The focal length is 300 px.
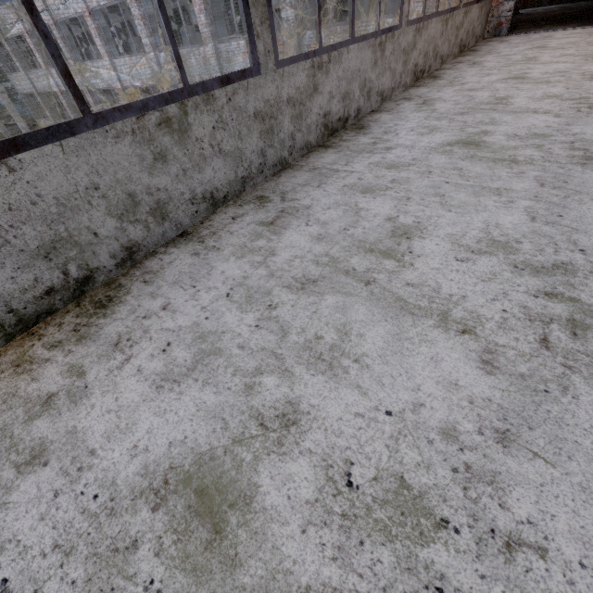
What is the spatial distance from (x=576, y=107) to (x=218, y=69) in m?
15.0

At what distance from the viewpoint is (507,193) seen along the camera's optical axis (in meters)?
2.14

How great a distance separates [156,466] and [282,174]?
8.69 ft

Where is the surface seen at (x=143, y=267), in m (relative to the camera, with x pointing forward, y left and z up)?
(2.05, 1.06, 0.20)

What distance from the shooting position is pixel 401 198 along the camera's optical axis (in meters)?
2.28

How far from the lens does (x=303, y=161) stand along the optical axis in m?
3.14

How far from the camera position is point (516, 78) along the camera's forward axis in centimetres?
457

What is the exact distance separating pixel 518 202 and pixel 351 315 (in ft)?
5.08

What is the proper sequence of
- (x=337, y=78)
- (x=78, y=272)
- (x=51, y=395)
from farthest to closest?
(x=337, y=78), (x=78, y=272), (x=51, y=395)

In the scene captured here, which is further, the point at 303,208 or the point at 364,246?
the point at 303,208

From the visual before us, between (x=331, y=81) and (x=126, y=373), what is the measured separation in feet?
11.7

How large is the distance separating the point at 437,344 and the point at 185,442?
3.63ft

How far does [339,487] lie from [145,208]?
6.65 feet

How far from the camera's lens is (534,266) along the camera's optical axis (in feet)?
5.14

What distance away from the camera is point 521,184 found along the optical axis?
220cm

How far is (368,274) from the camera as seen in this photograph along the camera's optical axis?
5.55ft

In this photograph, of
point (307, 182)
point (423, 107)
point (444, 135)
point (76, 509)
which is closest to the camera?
point (76, 509)

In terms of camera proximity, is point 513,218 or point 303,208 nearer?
point 513,218

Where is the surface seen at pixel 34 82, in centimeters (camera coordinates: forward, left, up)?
(2450, 2163, 1765)

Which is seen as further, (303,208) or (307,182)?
(307,182)

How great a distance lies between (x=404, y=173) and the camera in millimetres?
2604

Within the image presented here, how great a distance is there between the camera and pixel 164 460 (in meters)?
1.09

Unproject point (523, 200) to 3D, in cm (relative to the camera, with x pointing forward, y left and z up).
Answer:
(204, -156, 66)
